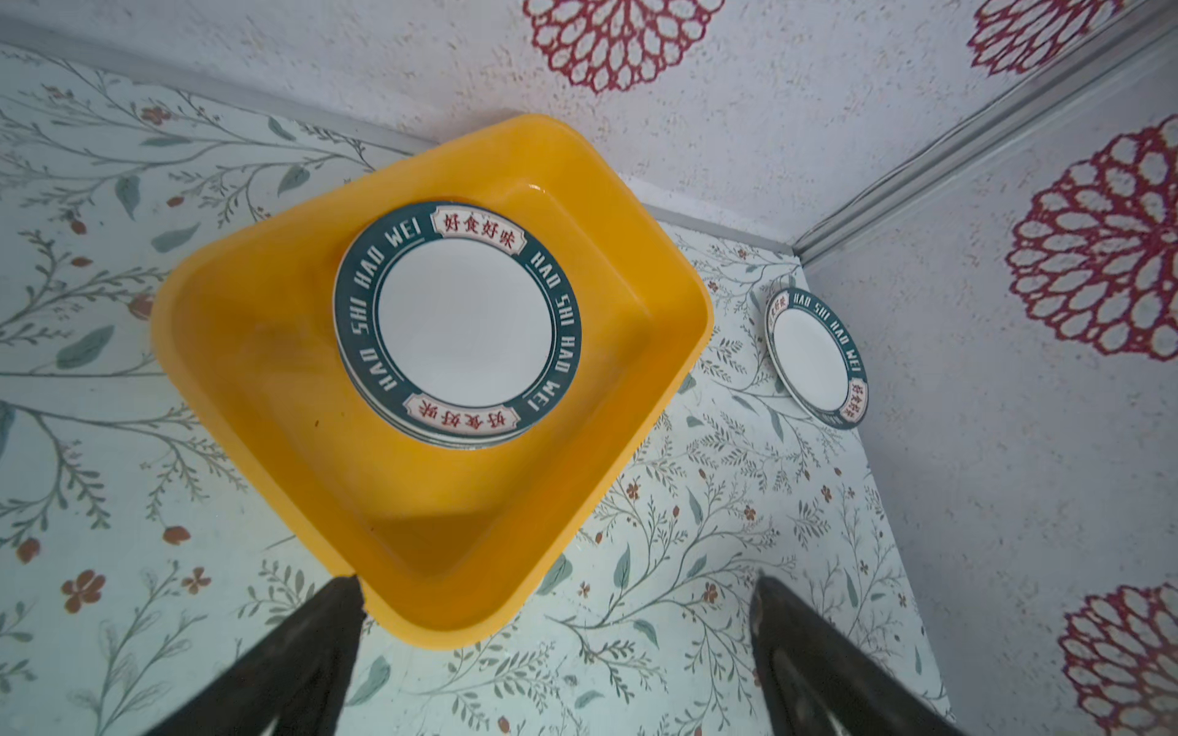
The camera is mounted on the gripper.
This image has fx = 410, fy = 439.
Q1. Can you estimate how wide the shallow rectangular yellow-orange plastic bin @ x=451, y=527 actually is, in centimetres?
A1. 24.8 cm.

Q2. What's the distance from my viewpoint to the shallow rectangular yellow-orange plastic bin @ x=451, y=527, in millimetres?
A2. 286 mm.

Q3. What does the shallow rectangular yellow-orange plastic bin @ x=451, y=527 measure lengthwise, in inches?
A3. 13.7 in.

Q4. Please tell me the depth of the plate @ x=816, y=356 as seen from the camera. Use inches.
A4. 21.4 in.

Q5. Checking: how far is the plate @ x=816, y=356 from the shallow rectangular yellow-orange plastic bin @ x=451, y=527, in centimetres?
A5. 50.4 cm.

